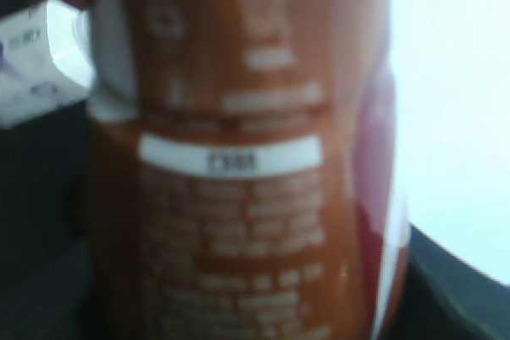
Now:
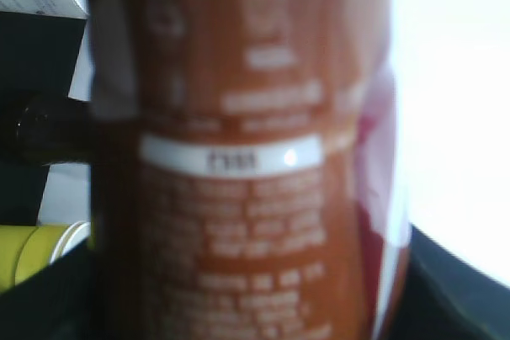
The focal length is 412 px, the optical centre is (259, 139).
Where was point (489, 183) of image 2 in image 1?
out of view
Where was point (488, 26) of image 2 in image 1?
out of view
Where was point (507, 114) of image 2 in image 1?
out of view
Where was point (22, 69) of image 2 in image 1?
[70, 157]
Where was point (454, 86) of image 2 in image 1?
[480, 0]
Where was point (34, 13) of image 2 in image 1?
[54, 107]
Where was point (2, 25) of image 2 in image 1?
[39, 127]
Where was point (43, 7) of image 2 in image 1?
[58, 100]
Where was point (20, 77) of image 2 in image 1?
[71, 164]
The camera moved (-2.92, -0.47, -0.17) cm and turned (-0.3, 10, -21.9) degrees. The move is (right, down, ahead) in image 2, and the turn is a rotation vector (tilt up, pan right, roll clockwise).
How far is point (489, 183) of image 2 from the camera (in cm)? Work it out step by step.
Same point in image 1: out of view, so can't triangulate
Estimated depth ~ 41.9 cm
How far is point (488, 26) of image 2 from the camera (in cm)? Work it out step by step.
Same point in image 1: out of view, so can't triangulate
Estimated depth ~ 45.9 cm
